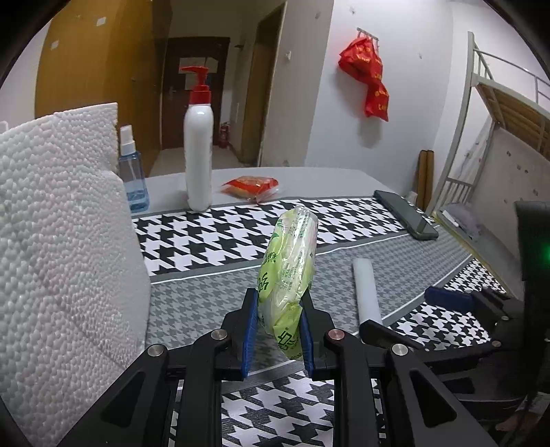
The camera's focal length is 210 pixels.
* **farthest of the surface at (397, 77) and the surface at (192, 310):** The surface at (397, 77)
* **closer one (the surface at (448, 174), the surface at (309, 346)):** The surface at (309, 346)
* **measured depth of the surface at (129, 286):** 4.7 in
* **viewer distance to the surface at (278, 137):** 64.6 in
